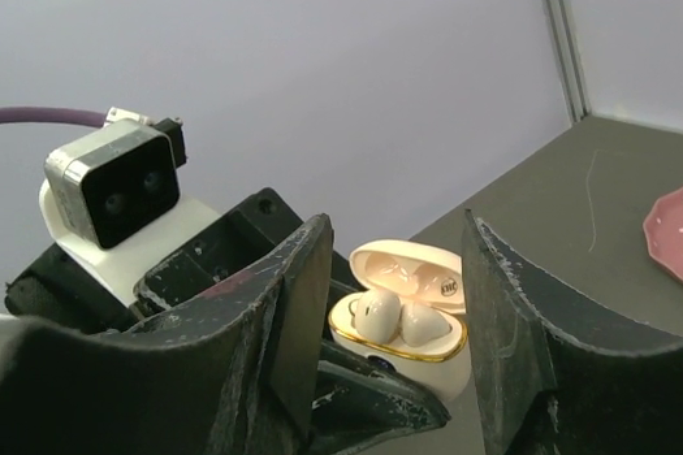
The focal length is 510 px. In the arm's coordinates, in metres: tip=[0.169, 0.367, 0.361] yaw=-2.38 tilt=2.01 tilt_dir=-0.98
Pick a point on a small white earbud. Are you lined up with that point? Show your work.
Small white earbud: pixel (423, 324)
Going straight down, the gripper lands at: (447, 352)
Error right in the picture ≈ -0.006 m
Error up in the picture ≈ 0.007 m
Picture right, in the arm's axes = (cos(yaw), sin(yaw)) = (cos(-2.38), sin(-2.38)) = (-0.724, -0.690)
Picture up, in the arm's axes = (-sin(yaw), cos(yaw)) = (0.690, -0.724)
Move = error right × picture right + error up × picture up = -0.006 × (-0.724, -0.690) + 0.007 × (0.690, -0.724) = (0.009, -0.001) m
Goal = tip + move = (0.169, 0.367) + (0.009, -0.001) = (0.178, 0.366) m
Distance to move = √(0.009² + (-0.001)²) = 0.009 m
Lined up (within 0.02 m)? 0.009 < 0.02, so yes
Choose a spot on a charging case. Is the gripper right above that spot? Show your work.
Charging case: pixel (419, 272)
Going straight down, the gripper lands at: (447, 352)
Error right in the picture ≈ -0.004 m
Error up in the picture ≈ 0.027 m
Picture right, in the arm's axes = (cos(yaw), sin(yaw)) = (cos(-2.38), sin(-2.38)) = (-0.724, -0.690)
Picture up, in the arm's axes = (-sin(yaw), cos(yaw)) = (0.690, -0.724)
Move = error right × picture right + error up × picture up = -0.004 × (-0.724, -0.690) + 0.027 × (0.690, -0.724) = (0.022, -0.017) m
Goal = tip + move = (0.169, 0.367) + (0.022, -0.017) = (0.191, 0.350) m
Distance to move = √(0.022² + (-0.017)²) = 0.028 m
Lined up (within 0.02 m)? 0.028 ≥ 0.02, so no
